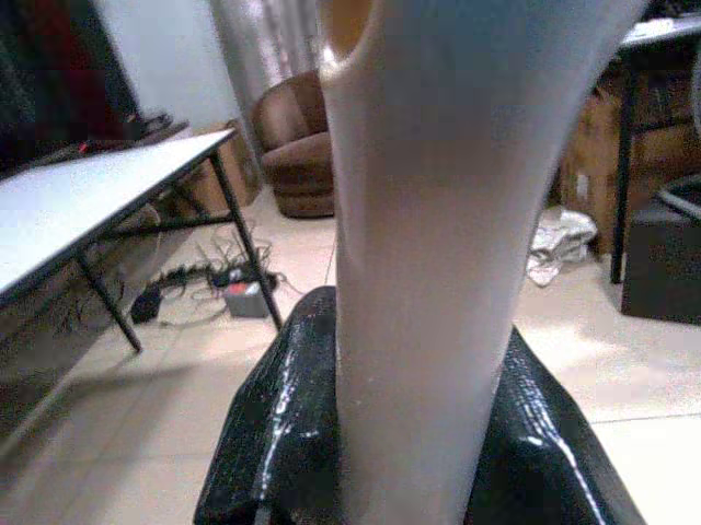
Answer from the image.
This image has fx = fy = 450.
**Question:** Out of the cream handle near 439,219 and the surface at 541,278, which is closer in?
**Answer:** cream handle near 439,219

**Question:** Depth to the surface at 308,380, please. Measure in centimeters.
**Answer:** 6.0

**Question:** distance camera the surface at 301,327
Measure in centimeters.
**Answer:** 6.8

**Question:** In this image, is the surface at 299,346 over 10 centimeters away from the camera? Return a boolean.
**Answer:** False

